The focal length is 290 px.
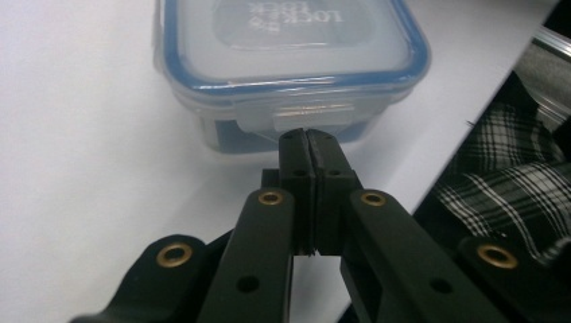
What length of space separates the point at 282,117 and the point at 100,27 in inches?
5.30

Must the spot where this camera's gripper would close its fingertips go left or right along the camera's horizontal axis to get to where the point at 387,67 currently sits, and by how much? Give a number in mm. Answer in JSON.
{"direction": "right", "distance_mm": 24}

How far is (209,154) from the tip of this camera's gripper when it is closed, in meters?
0.048

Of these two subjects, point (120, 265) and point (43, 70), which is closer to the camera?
point (120, 265)

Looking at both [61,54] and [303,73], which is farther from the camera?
[61,54]

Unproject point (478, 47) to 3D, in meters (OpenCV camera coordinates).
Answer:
(0.127, -0.075, 0.191)

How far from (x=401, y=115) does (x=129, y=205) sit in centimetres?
13.7

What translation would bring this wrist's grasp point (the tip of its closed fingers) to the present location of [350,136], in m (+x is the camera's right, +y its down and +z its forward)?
(0.022, -0.014, 0.033)

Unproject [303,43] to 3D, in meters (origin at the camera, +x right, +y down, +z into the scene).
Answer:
(0.006, -0.040, 0.099)

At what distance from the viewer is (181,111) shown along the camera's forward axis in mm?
140

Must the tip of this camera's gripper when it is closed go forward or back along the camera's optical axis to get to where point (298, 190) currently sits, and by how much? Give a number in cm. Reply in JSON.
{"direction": "back", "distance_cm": 3.0}

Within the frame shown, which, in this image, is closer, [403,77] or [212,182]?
[403,77]

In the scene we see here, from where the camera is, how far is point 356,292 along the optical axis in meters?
0.073

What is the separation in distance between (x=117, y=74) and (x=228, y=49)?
0.084 meters

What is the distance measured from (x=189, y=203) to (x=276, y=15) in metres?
0.080

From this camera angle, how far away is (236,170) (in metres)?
0.129

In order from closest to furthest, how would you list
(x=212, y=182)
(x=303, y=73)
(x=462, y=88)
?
(x=303, y=73) → (x=212, y=182) → (x=462, y=88)

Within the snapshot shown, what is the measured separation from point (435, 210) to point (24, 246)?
0.166 m

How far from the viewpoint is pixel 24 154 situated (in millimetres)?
121

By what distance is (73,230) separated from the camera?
4.29 inches

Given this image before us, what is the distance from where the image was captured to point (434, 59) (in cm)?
18.0

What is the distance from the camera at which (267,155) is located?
13.3 cm

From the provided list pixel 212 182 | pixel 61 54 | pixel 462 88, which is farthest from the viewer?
pixel 462 88

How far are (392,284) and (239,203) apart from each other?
3.12 inches

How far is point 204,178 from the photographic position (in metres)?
0.125

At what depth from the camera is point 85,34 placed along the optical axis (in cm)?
15.5

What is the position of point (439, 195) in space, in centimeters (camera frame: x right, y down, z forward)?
(7.3, 1.6, 13.8)
